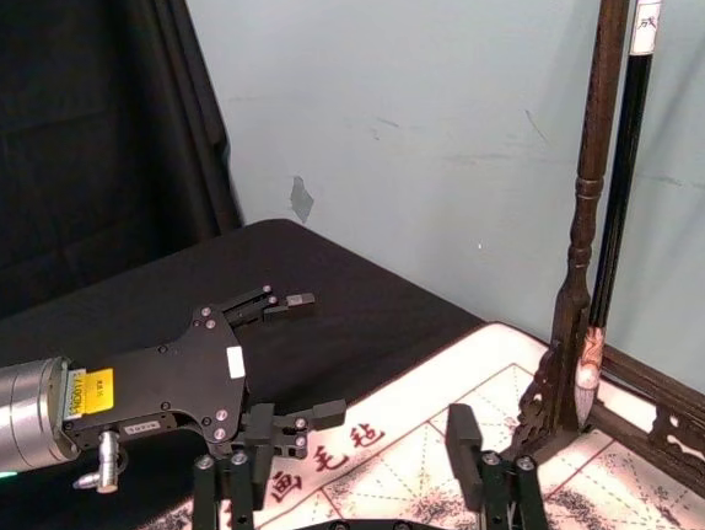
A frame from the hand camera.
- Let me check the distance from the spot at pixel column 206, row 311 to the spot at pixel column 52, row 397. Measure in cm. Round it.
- 9 cm or so.
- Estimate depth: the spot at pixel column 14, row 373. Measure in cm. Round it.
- I'd estimate 25 cm.
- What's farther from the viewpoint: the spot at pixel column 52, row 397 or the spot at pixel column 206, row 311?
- That would be the spot at pixel column 206, row 311.
